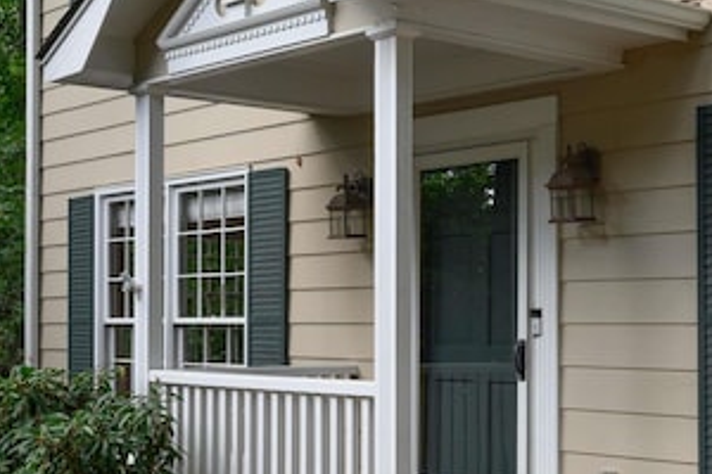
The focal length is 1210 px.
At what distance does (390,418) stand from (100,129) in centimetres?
494

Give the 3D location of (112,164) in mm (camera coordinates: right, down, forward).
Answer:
(-1683, -497, 8563)

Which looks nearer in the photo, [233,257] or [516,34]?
[516,34]

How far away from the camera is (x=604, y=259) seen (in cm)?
523

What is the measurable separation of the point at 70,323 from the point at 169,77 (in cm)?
377

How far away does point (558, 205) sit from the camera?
5353 millimetres

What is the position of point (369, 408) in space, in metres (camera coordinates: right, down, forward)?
(0.05, 0.65, 4.55)

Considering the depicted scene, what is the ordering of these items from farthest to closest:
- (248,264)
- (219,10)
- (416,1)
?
(248,264) → (219,10) → (416,1)

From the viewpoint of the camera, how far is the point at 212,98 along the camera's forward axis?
6203mm

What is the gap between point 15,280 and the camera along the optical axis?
13.1 meters

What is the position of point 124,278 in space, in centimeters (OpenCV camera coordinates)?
(-161, 29, 854)

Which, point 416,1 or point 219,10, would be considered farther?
point 219,10

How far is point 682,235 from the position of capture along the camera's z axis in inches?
194

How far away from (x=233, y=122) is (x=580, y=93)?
2.78 metres

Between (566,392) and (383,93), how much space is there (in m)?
1.69

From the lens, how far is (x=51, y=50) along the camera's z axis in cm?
596

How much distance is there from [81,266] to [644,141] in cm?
495

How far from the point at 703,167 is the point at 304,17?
66.7 inches

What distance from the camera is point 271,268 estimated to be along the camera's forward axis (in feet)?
23.4

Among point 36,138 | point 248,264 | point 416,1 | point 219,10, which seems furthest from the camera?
point 36,138

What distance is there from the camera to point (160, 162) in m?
5.88

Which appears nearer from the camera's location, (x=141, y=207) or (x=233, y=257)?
(x=141, y=207)

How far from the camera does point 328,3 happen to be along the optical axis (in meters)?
4.73
